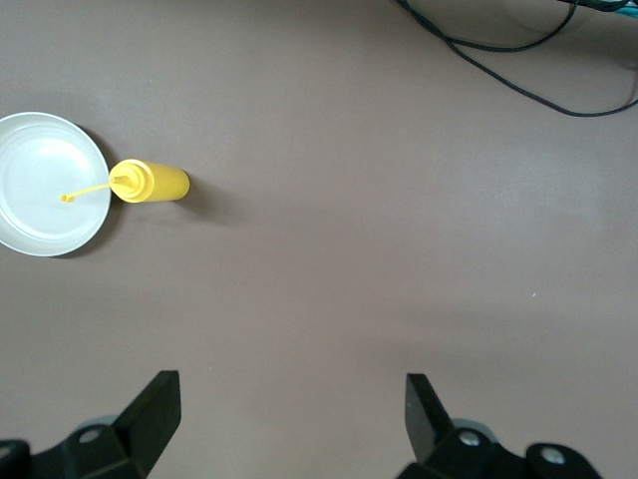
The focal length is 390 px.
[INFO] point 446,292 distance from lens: 23.1in
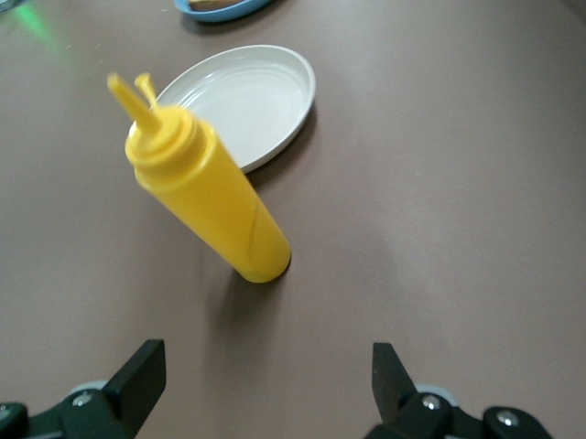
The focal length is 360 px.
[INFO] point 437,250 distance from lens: 9.9in
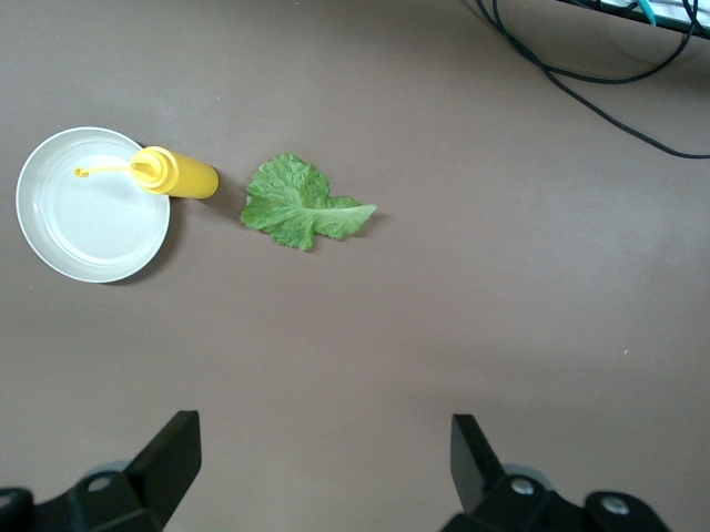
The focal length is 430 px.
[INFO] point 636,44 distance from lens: 21.6in
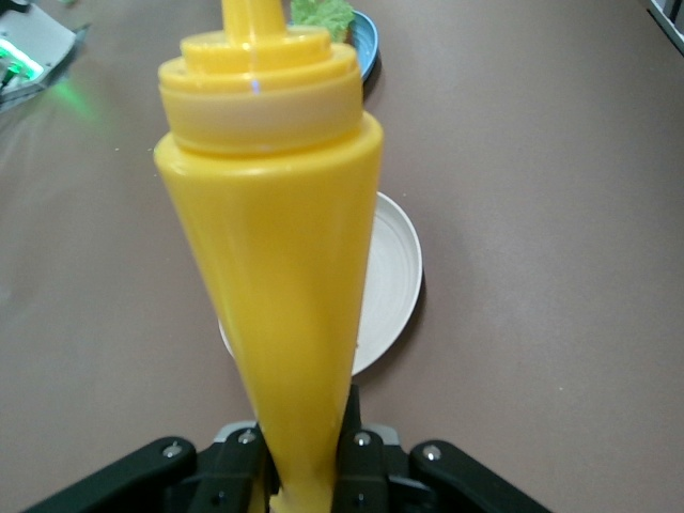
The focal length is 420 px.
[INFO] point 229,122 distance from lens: 2.6in
